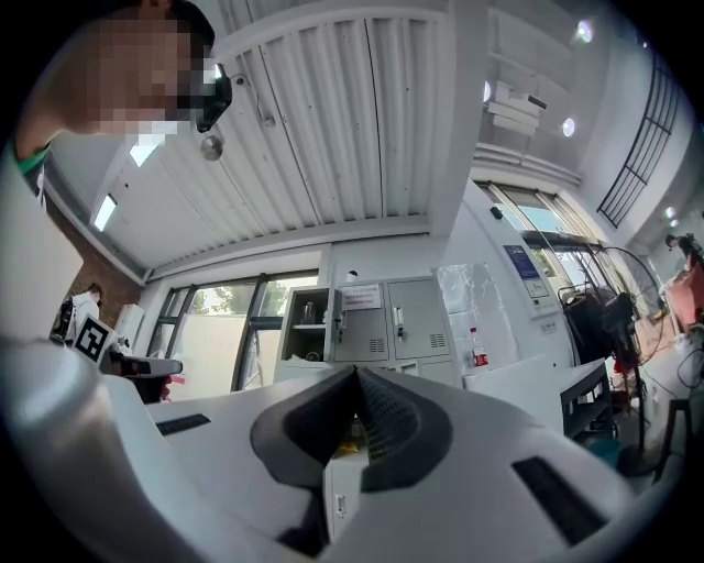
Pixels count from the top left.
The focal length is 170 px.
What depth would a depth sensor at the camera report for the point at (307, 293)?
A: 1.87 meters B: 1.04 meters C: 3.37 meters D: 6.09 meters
B
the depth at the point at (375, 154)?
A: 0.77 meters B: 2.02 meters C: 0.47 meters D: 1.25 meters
D
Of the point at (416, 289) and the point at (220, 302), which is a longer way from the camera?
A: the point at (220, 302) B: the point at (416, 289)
A
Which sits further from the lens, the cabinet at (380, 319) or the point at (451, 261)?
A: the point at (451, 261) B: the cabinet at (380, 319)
A
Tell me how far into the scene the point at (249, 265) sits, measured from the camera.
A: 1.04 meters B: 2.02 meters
B
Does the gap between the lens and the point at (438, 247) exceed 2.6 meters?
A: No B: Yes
A
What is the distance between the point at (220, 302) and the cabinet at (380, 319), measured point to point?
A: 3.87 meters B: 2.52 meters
B
